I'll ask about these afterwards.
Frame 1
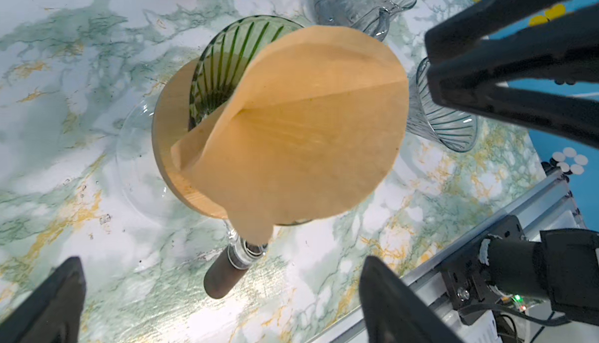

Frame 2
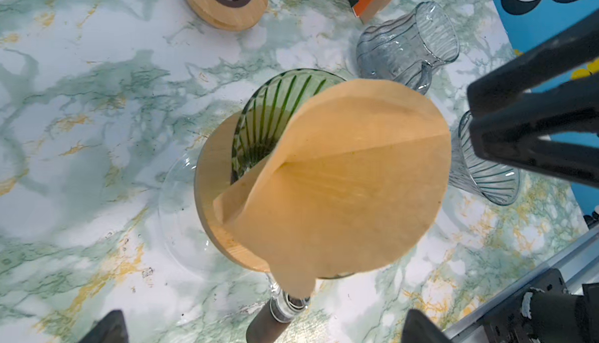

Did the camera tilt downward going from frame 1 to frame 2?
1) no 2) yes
1
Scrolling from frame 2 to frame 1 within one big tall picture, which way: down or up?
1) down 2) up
1
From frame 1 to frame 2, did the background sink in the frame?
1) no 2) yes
2
